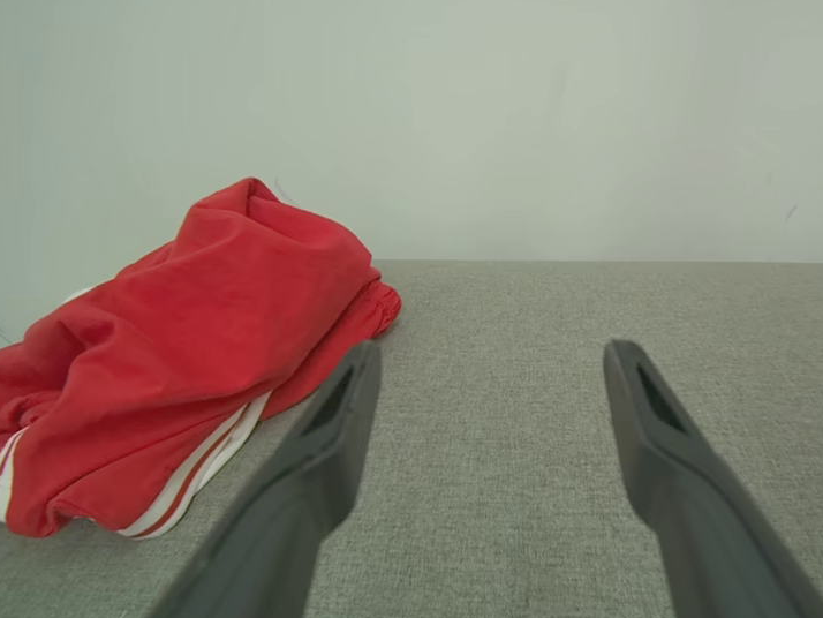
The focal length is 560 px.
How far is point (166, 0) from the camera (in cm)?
55.2
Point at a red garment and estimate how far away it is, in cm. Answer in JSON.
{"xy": [113, 407], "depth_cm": 21.6}
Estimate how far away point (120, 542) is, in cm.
22.5
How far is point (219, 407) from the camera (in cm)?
24.8
